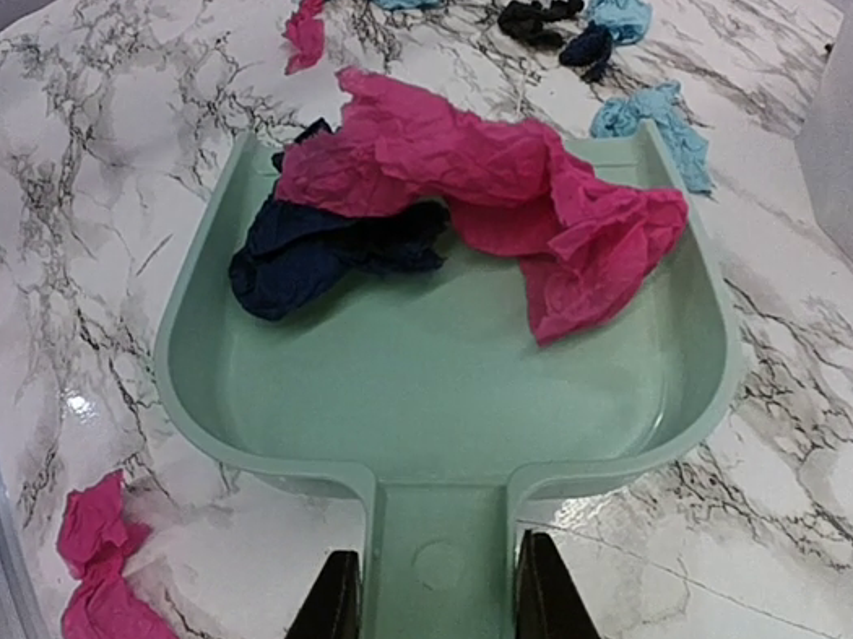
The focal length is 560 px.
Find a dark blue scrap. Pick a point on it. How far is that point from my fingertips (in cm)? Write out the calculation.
Where the fingertips would meet: at (415, 576), depth ≈ 9.4 cm
Dark blue scrap: at (307, 254), depth ≈ 14.6 cm
Forward = object depth - fingertip depth = 14.6 - 9.4 = 5.2 cm
Right of the fingertips ≈ -2.8 cm
Down from the fingertips ≈ -6.2 cm
Straight-line distance = √(forward² + right² + down²) = √(5.2² + (-2.8)² + (-6.2)²) = 8.6 cm
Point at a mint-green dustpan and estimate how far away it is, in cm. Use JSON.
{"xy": [439, 394], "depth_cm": 14.0}
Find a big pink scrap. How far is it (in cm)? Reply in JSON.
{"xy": [504, 182], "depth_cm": 13.6}
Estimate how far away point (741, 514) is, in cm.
18.7
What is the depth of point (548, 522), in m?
0.20
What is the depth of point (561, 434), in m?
0.13
